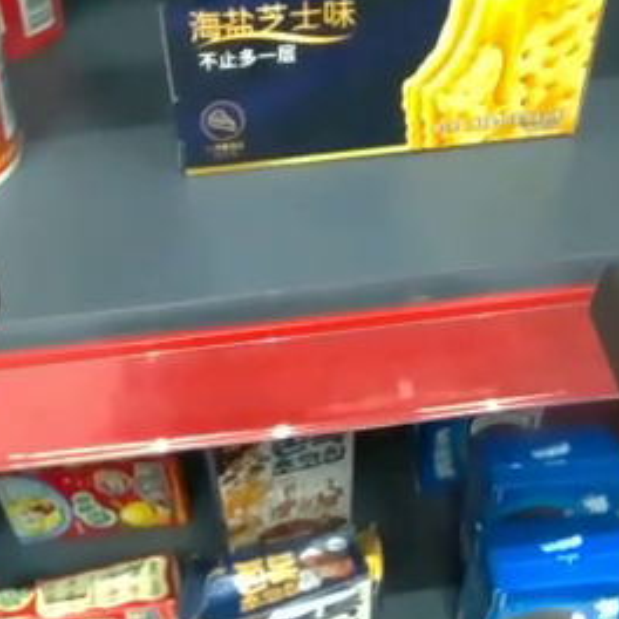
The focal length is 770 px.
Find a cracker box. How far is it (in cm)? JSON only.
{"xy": [383, 24], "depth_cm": 27.3}
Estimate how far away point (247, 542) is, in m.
0.59
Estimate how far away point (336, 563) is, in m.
0.45
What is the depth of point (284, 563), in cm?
45.3
